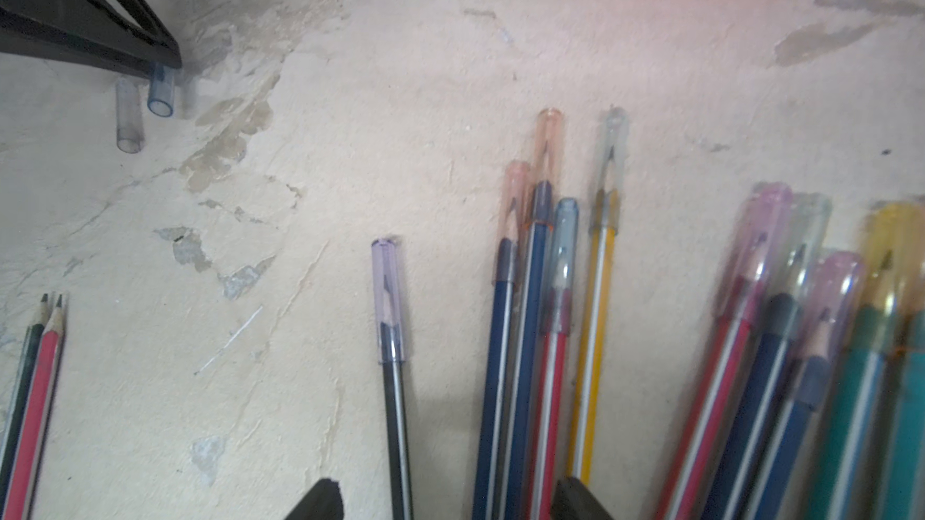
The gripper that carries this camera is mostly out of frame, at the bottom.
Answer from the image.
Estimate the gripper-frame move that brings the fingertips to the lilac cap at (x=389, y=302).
left: 24 mm, up: 25 mm, forward: 65 mm

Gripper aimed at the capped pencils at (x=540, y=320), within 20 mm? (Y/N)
N

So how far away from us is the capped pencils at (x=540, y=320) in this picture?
approximately 126 mm

